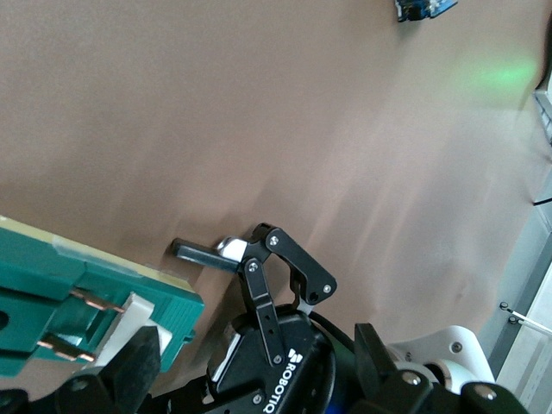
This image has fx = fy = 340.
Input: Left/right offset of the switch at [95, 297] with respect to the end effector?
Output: 6.7 cm left
